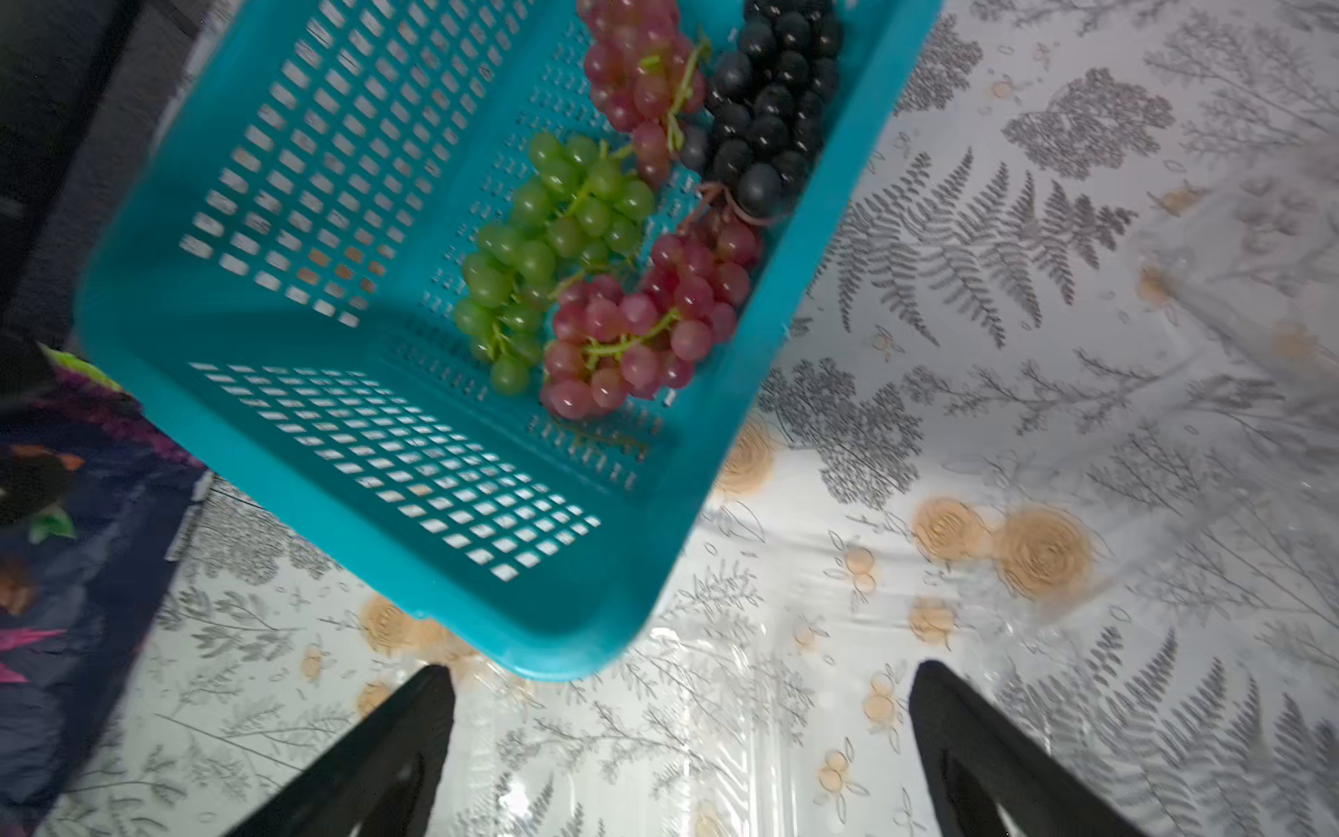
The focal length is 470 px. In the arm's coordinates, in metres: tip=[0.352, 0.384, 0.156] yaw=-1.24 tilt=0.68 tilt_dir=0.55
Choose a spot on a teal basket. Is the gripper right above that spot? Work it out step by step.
Teal basket: pixel (272, 286)
Where the gripper would land: (725, 592)
Offset right in the image ~ -0.220 m
Offset up in the image ~ 0.137 m
Image right, in the arm's axes = (cos(yaw), sin(yaw)) = (cos(-1.24), sin(-1.24)) = (0.325, -0.946)
Image up, in the arm's axes = (-sin(yaw), cos(yaw)) = (0.946, 0.325)
Move = offset right * image right + offset up * image up = -0.220 * (0.325, -0.946) + 0.137 * (0.946, 0.325) = (0.058, 0.253) m
Goal = tip + move = (0.352, 0.384) + (0.058, 0.253) = (0.410, 0.637) m
Length of the move = sqrt(0.058**2 + 0.253**2) = 0.260 m
Lined up (within 0.02 m)? 0.260 >= 0.02, so no
